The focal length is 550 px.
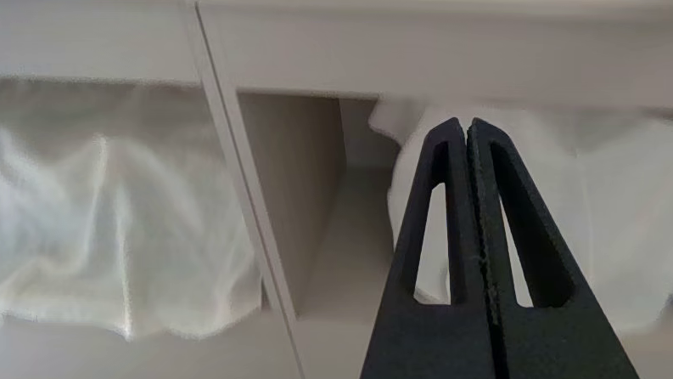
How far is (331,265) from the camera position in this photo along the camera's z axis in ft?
2.848

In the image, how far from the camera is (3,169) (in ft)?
2.845

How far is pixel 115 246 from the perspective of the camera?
84.9 centimetres

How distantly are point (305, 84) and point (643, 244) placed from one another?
1.521 ft

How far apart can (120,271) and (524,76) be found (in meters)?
0.648

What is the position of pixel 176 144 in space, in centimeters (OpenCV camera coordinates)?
(-21.9, -6.4, 80.9)

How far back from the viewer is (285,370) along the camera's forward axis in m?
0.915

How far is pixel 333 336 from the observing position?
0.823 meters

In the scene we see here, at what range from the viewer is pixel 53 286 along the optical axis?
0.897m

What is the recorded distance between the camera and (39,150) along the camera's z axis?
0.846 meters

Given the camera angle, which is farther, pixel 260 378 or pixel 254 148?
pixel 260 378

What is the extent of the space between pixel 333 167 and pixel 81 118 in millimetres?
378

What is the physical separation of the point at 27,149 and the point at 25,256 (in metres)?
0.183

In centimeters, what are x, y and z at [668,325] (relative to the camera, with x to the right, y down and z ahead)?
(46.3, 19.2, 72.2)

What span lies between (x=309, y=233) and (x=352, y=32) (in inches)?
16.35

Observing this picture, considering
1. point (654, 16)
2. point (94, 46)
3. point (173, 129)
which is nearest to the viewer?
point (654, 16)

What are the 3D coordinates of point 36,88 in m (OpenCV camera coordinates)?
(-0.457, -0.157, 0.924)

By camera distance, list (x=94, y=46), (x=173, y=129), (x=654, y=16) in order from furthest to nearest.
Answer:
(x=173, y=129), (x=94, y=46), (x=654, y=16)

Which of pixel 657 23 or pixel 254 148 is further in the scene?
pixel 254 148

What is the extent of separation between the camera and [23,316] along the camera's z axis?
908 mm

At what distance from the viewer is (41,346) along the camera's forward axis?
1.006 metres

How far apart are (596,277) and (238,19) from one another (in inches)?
20.83

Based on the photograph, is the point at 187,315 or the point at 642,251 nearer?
the point at 642,251
